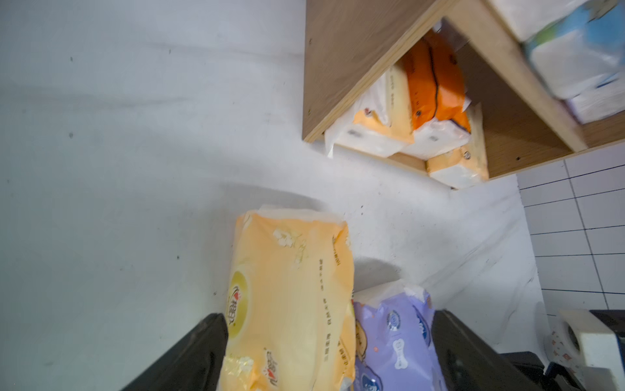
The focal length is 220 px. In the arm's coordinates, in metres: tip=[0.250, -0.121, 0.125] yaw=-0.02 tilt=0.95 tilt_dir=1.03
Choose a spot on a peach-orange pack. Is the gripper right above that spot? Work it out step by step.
Peach-orange pack: pixel (290, 297)
Going straight down, the gripper lands at: (267, 303)
Gap right in the picture ≈ 0.015 m
Gap up in the picture ≈ 0.002 m
Picture right, in the arm's axes = (cos(yaw), sin(yaw)) = (cos(-0.02), sin(-0.02)) = (1.000, -0.020)
Picture up, in the arm's axes = (-sin(yaw), cos(yaw)) = (0.020, 1.000)
Move = gap right × picture right + gap up × picture up = 0.015 × (1.000, -0.020) + 0.002 × (0.020, 1.000) = (0.015, 0.002) m
Goal = tip + move = (0.250, -0.121) + (0.015, 0.002) = (0.265, -0.119) m
Length of the move = √(0.015² + 0.002²) = 0.015 m
Lined up (within 0.02 m)? 0.015 < 0.02, so yes
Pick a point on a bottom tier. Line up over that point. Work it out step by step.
Bottom tier: pixel (521, 134)
Going straight down, the gripper lands at: (267, 303)
Gap right in the picture ≈ 0.349 m
Gap up in the picture ≈ 0.202 m
Picture right, in the arm's axes = (cos(yaw), sin(yaw)) = (cos(-0.02), sin(-0.02)) = (1.000, -0.020)
Picture up, in the arm's axes = (-sin(yaw), cos(yaw)) = (0.020, 1.000)
Move = gap right × picture right + gap up × picture up = 0.349 × (1.000, -0.020) + 0.202 × (0.020, 1.000) = (0.353, 0.195) m
Goal = tip + move = (0.250, -0.121) + (0.353, 0.195) = (0.603, 0.074) m
Length of the move = √(0.353² + 0.195²) = 0.403 m
Already lined up (within 0.02 m)? 0.403 ≥ 0.02, so no
